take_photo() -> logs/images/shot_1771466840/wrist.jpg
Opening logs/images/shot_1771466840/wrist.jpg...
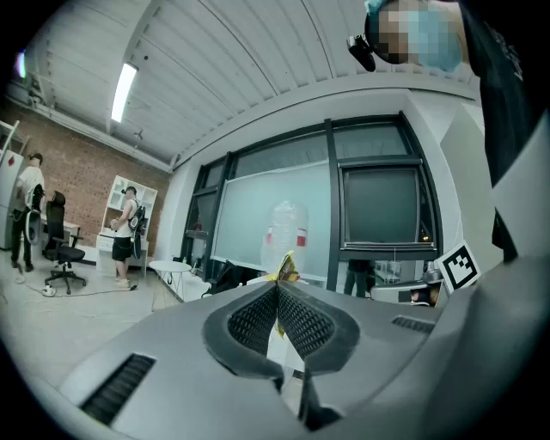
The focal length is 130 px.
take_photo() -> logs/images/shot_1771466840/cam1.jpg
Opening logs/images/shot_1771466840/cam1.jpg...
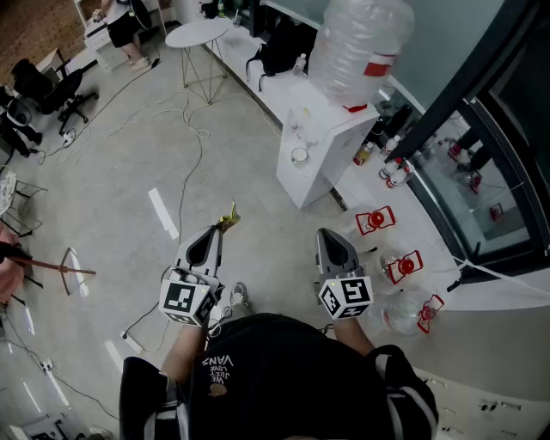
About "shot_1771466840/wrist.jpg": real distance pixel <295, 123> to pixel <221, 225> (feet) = 6.4
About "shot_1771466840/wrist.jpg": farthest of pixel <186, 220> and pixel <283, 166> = pixel <186, 220>
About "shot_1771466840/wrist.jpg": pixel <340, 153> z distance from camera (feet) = 4.6
